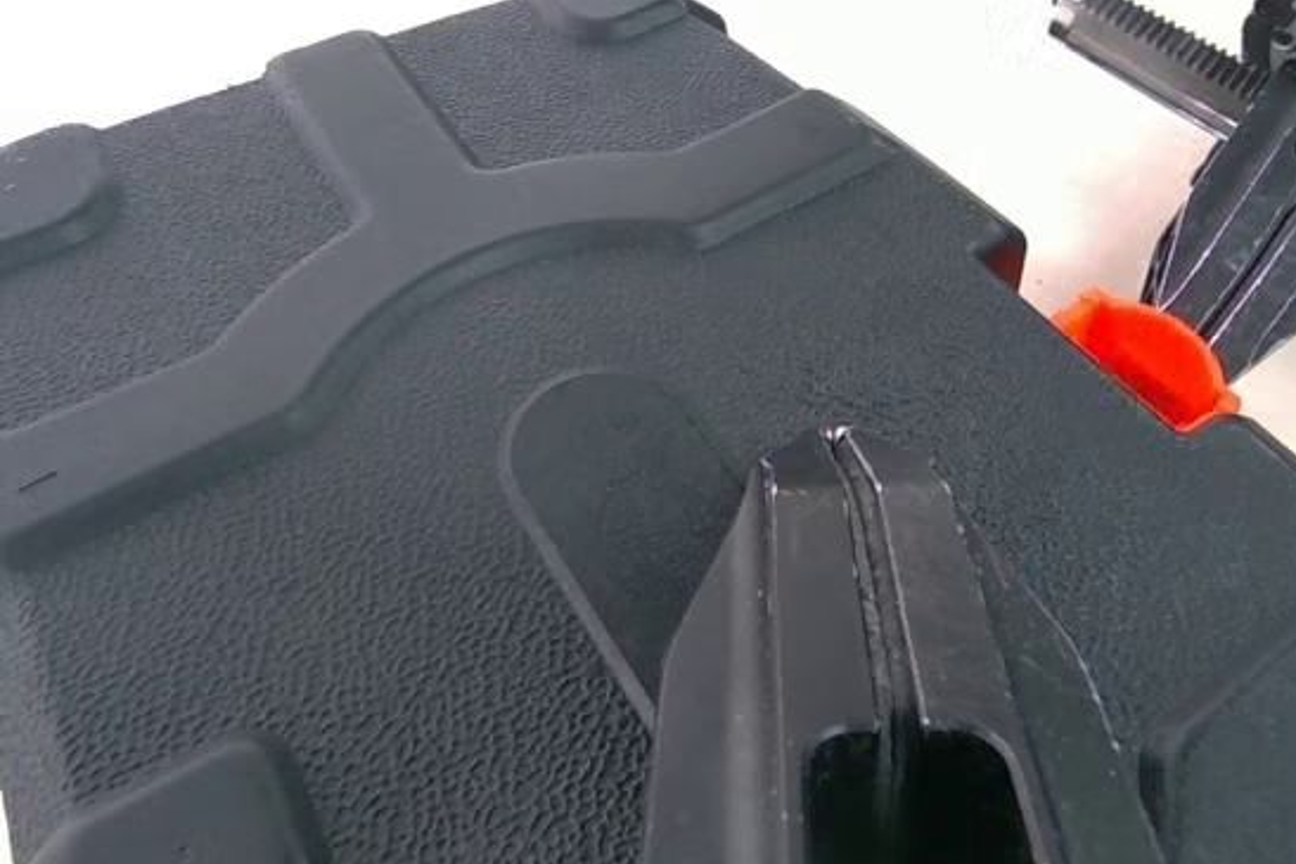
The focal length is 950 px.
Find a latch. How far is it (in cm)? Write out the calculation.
Position in the image: (1145, 356)
Opposite edges: (1084, 294), (1226, 416)
Size in the image = sqrt((1226 - 1084)^2 + (416 - 294)^2) = 187 px
Real size: about 2.7 cm
Distance from the camera = focal length * real size / size in the image = 950 * 2.7 / 187 = 13.7 cm
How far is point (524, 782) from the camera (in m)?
0.087
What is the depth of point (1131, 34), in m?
0.201
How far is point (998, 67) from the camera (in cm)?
25.8
